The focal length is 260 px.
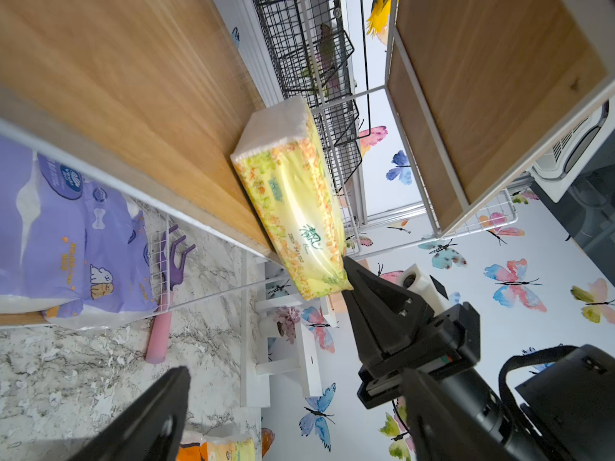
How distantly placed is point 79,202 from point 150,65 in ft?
0.71

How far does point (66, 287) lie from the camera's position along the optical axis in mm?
211

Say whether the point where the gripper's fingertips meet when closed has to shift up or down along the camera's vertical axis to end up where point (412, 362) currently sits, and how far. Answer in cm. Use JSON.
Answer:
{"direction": "down", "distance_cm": 2.3}

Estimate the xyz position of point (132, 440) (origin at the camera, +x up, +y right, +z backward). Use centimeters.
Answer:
(-5.1, -4.5, -6.4)

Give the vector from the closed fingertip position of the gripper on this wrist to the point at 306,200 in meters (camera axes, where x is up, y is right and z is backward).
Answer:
(0.068, 0.004, -0.058)

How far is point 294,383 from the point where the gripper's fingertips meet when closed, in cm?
73.8

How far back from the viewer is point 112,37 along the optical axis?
7.7 centimetres

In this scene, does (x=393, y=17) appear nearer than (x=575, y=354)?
No

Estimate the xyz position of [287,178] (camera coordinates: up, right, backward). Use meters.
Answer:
(0.027, -0.011, -0.143)

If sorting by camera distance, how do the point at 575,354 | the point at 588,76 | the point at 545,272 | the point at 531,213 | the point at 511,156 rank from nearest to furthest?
1. the point at 588,76
2. the point at 511,156
3. the point at 575,354
4. the point at 545,272
5. the point at 531,213

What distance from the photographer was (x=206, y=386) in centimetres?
47.2

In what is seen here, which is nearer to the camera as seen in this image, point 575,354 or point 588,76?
point 588,76

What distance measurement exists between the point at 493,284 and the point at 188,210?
2.888 ft

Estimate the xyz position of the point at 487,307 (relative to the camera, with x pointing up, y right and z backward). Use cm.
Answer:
(-19.7, 49.0, -72.9)

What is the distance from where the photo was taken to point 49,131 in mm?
58

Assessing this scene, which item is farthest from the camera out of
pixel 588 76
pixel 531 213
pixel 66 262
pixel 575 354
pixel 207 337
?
pixel 531 213

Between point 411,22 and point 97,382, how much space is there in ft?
1.56

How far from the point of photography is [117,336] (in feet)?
1.04

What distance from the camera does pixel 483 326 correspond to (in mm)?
707

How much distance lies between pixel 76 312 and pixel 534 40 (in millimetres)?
368

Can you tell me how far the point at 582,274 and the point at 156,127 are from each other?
3.327 ft

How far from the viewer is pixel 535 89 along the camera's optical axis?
0.13m

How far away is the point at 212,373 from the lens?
0.50m

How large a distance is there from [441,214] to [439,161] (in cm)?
5.2

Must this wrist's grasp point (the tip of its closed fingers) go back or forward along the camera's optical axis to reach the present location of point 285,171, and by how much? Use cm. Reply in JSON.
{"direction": "forward", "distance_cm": 4.7}

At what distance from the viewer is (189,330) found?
46.3 cm

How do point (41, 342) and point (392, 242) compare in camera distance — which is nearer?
point (41, 342)
